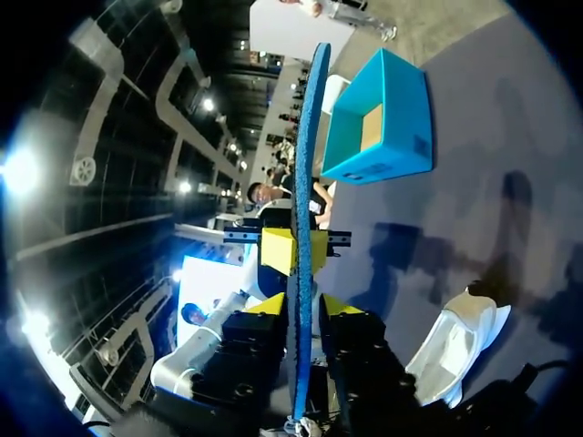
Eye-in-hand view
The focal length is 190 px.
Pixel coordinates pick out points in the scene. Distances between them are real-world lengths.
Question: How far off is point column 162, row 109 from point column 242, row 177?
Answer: 4.46 meters.

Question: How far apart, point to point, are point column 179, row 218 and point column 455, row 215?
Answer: 7.97 meters.

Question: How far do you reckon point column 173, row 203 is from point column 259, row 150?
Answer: 3.91 meters.

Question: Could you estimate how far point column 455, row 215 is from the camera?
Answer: 0.26 meters.

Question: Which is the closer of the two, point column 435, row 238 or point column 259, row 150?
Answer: Point column 435, row 238.

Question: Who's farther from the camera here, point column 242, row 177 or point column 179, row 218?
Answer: Point column 242, row 177.

